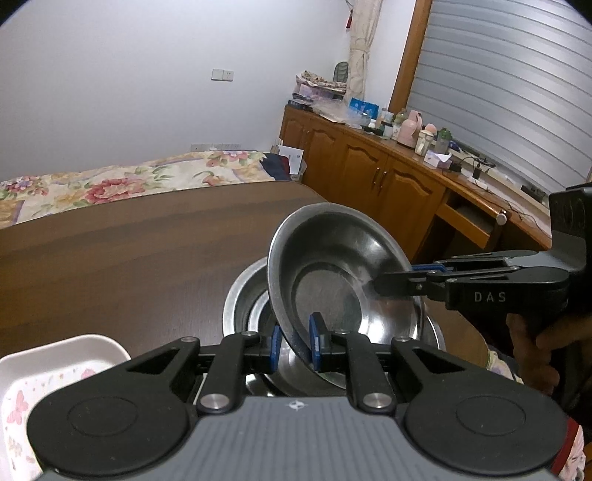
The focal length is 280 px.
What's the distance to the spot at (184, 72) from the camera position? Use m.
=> The spot at (184, 72) sits about 1.487 meters away.
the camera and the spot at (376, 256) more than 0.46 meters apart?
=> No
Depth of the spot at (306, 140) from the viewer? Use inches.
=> I'd say 75.6 inches.
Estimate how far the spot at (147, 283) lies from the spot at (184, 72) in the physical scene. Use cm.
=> About 192.6 centimeters.
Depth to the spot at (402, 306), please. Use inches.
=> The depth is 8.3 inches.
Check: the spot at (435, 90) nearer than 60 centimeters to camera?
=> No
